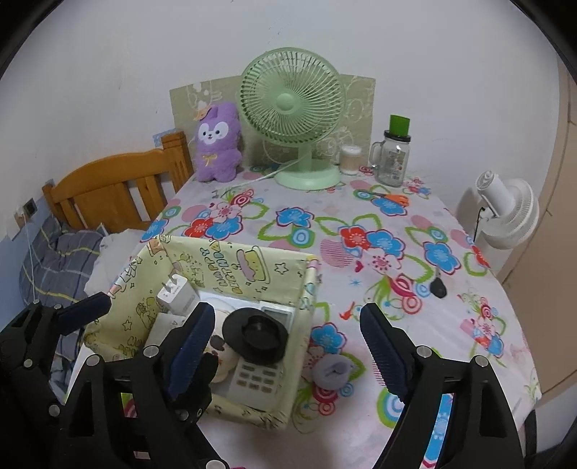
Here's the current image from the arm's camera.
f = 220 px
How far does the camera sit from point (259, 283)? Tell me briefly. The depth at point (259, 283) is 23.5 cm.
farther from camera: point (254, 196) or point (259, 78)? Answer in a sentence. Of the pair point (254, 196) and point (259, 78), the one farther out is point (254, 196).
Seen from the camera, which is farther off, point (258, 103) or point (309, 194)? Answer in a sentence. Looking at point (258, 103) and point (309, 194), the one further back is point (309, 194).
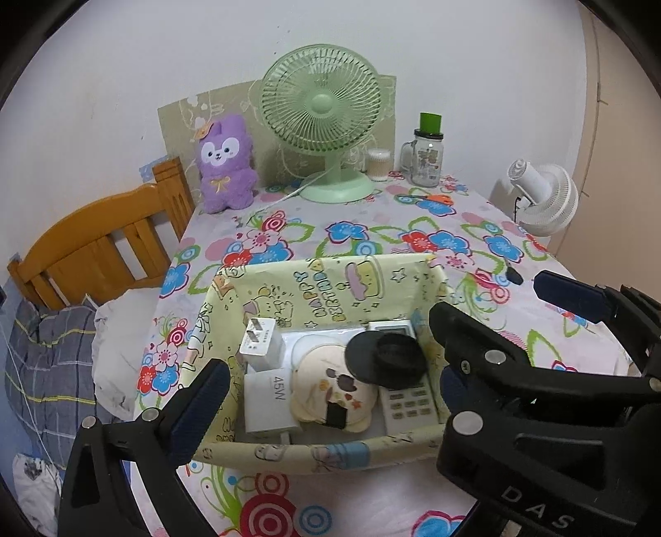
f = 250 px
How far does the camera sit from point (325, 86)? Tell me briefly. The depth at point (325, 86) is 31.1 cm.
farther from camera: point (306, 498) or point (161, 121)? Answer in a sentence. Of the pair point (306, 498) and point (161, 121), the one farther out is point (161, 121).
Seen from the camera, which is farther off, point (228, 119) or point (458, 281)? Answer in a sentence. Looking at point (228, 119) and point (458, 281), the one further back is point (228, 119).
